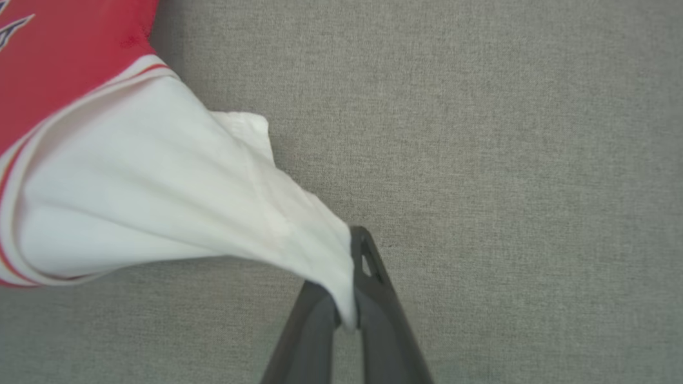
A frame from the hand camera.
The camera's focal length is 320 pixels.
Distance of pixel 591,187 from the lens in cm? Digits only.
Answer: 18.4
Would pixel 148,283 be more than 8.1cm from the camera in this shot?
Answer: yes
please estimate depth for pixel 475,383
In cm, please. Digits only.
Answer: 16.9
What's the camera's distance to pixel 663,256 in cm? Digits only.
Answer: 17.8
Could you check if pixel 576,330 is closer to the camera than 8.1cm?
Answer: no
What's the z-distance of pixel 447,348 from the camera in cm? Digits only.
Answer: 17.0
